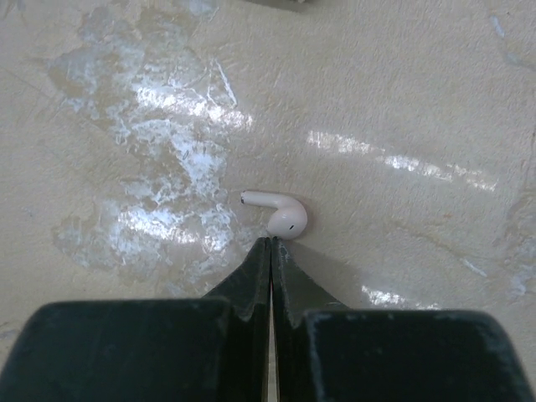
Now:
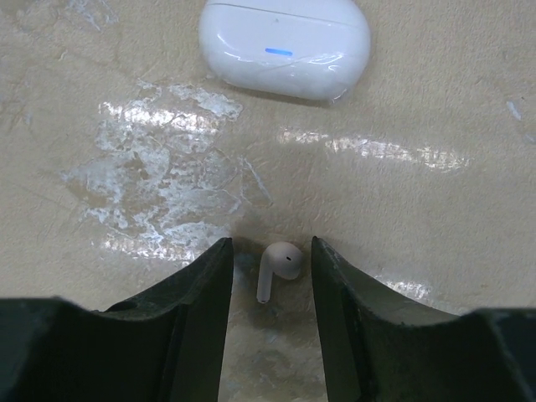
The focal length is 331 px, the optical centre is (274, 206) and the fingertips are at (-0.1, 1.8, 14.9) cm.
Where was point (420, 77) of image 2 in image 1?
out of view
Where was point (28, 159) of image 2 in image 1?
[17, 45]
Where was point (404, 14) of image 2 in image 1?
out of view
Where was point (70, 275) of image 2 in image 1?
[42, 162]
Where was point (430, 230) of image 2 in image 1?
[394, 150]
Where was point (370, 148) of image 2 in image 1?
[340, 56]
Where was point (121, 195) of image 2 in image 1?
[97, 87]
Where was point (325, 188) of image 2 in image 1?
[290, 95]
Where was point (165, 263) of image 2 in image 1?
[129, 158]
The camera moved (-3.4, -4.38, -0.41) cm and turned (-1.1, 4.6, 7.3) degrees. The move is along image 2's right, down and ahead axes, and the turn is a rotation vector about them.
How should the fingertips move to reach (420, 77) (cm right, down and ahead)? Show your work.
In image 1: out of view, so can't triangulate
Depth ≈ 14.1 cm
Right of the camera = (x − centre x) × depth / focal length = (420 − 274) × 14.1 / 331 = 6.2 cm
Down from the camera = (y − centre y) × depth / focal length = (77 − 206) × 14.1 / 331 = -5.5 cm
Offset = (right, down, depth) − fingertips = (6.2, -5.5, 14.1) − (-0.1, 1.8, 14.9) = (6.3, -7.3, -0.8) cm
Would the fingertips close on that exact spot? no
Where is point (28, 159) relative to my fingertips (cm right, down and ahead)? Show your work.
In image 1: (17, 45)
Lens distortion: small
With the camera's turn undone = (17, 45) rotated by (1.1, -4.6, -7.3) degrees = (-52, 64)
Disparity in y = 64 − 159 = -95 px
Pixels from centre = 64 − 206 = -142 px
Depth = (focal length × move down − pixels from centre × move ahead) / disparity = (331 × (-4.38) − (-142) × (-0.41)) / (-95) = (-1449.78 − 58.22) / (-95) = -1508 / (-95) = 15.9 cm
Right of the camera ≈ -12.1 cm
Down from the camera ≈ -2.3 cm
Offset = (right, down, depth) − fingertips = (-12.1, -2.3, 15.9) − (-0.1, 1.8, 14.9) = (-12.0, -4.1, 1.0) cm
Would the fingertips close on that exact spot? no
